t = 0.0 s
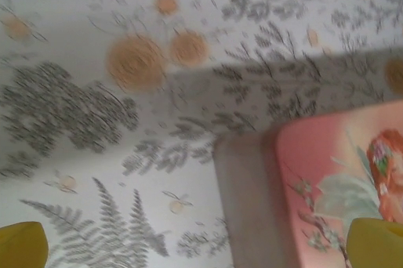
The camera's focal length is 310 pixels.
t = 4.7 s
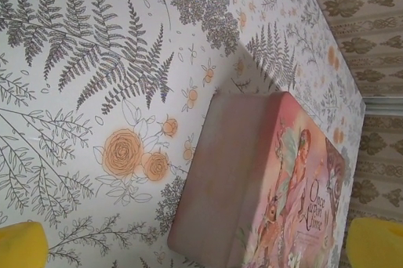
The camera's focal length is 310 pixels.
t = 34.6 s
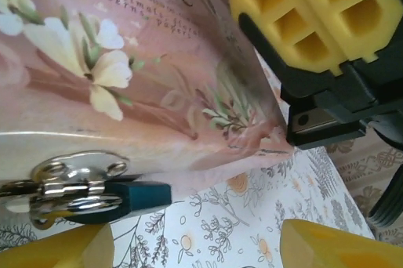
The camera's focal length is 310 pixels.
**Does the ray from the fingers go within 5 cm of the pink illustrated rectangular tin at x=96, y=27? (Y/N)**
N.

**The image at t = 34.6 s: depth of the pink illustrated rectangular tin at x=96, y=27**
Approximately 7.8 cm.

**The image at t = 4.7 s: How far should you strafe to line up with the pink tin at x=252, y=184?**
Right 5.0 cm.

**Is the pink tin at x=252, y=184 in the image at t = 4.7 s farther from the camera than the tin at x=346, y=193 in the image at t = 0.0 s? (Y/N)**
Y.

